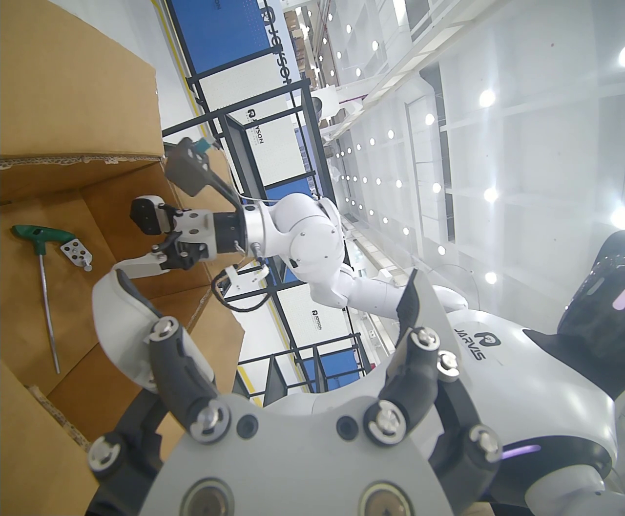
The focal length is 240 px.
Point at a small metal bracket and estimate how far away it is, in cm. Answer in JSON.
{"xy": [72, 249], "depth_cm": 32.4}
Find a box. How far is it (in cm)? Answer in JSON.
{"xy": [81, 144], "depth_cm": 20.4}
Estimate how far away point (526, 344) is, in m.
0.336
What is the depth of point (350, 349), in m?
3.582
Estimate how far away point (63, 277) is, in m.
0.306
